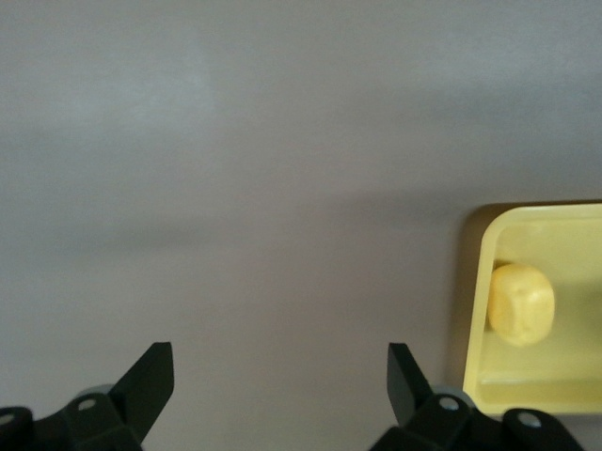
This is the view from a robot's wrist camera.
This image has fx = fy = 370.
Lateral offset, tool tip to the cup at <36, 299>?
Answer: I don't see any cup in this image.
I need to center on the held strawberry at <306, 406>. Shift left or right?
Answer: I can't tell, because I don't see any held strawberry.
